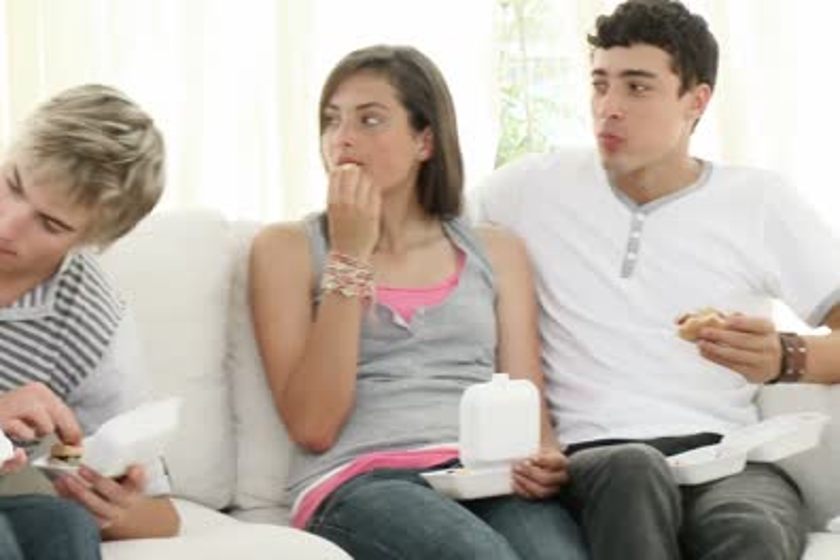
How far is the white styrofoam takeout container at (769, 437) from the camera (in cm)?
229.9
